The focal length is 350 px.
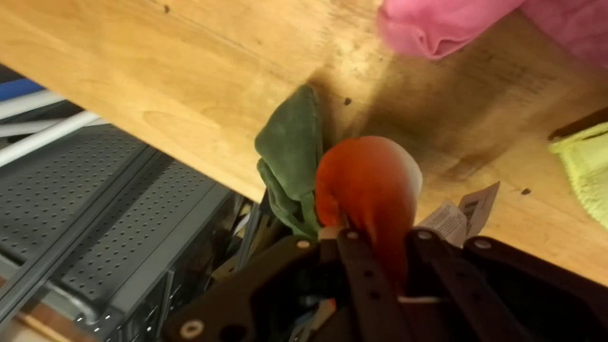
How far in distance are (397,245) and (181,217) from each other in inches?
39.00

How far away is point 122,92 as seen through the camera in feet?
1.11

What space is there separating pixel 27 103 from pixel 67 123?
0.423 feet

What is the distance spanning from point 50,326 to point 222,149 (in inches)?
28.05

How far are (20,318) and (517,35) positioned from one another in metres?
0.99

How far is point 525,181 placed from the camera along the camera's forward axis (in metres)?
0.24

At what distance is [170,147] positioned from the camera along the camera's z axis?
0.36 m

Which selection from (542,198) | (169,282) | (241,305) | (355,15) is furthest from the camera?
(169,282)

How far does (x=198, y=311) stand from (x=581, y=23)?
22.0 centimetres

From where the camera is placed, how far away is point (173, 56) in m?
0.29

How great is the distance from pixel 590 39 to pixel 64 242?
0.93 meters

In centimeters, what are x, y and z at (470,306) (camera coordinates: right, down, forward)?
(4.0, 3.2, 8.5)

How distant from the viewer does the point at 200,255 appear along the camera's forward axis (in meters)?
1.37

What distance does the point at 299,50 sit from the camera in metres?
0.24

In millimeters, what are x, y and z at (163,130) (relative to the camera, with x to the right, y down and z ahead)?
(-142, -42, 348)

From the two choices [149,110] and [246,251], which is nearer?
[149,110]

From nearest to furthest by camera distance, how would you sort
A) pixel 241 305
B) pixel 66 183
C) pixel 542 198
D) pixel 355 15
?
1. pixel 241 305
2. pixel 355 15
3. pixel 542 198
4. pixel 66 183

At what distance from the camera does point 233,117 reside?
0.992 feet

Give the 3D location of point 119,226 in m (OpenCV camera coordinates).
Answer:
(-0.499, 0.143, 0.937)

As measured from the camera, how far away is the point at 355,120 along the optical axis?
10.26 inches

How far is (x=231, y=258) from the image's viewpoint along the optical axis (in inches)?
77.14

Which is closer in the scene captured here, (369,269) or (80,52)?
(369,269)

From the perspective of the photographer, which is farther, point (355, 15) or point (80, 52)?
point (80, 52)
